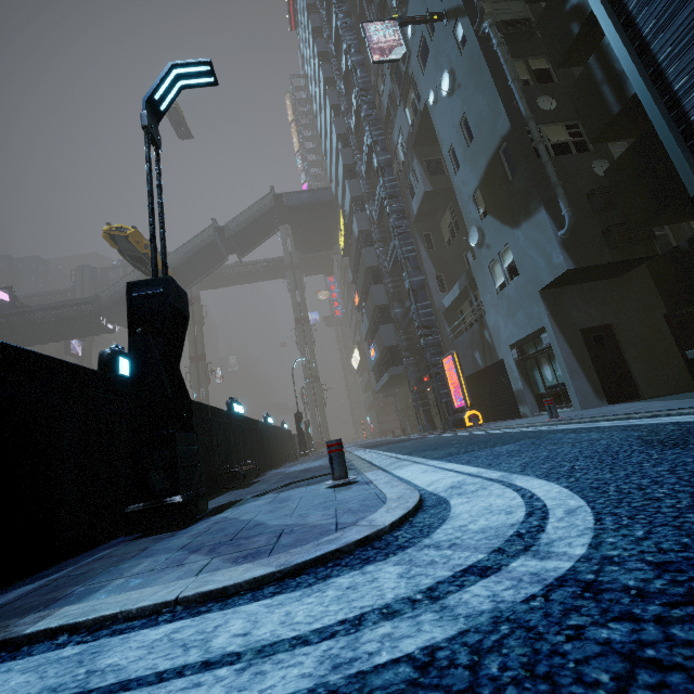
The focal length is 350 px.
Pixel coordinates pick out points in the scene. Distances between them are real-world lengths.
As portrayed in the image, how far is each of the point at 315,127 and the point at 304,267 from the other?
25.1 meters

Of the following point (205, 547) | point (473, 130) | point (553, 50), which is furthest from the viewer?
point (473, 130)

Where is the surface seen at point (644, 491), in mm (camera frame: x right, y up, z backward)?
(1601, -779, -1866)

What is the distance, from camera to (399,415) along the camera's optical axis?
37562 millimetres

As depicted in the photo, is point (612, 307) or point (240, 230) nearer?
point (612, 307)

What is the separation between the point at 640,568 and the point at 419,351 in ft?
75.9

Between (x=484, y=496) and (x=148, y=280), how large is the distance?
4515mm

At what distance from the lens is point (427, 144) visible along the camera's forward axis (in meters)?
20.3

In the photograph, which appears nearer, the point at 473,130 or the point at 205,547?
the point at 205,547

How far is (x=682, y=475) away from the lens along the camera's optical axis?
6.63 ft

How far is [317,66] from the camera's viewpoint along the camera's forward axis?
3158cm

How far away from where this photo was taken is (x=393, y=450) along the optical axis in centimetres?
1040

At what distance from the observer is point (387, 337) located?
23516 mm

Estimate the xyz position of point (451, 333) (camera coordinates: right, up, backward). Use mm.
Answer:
(6003, 778, -19906)

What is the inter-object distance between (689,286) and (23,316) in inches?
1822

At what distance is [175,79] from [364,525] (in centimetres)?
722

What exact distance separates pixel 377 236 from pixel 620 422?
825 inches

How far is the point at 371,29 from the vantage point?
74.9 ft

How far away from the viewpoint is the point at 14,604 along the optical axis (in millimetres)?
2129

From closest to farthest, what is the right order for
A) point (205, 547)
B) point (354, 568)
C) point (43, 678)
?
point (43, 678) → point (354, 568) → point (205, 547)

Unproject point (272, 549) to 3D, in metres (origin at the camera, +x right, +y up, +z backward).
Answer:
(-0.47, -1.29, -2.21)

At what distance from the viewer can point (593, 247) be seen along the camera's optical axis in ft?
34.0

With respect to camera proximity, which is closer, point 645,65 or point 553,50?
point 645,65
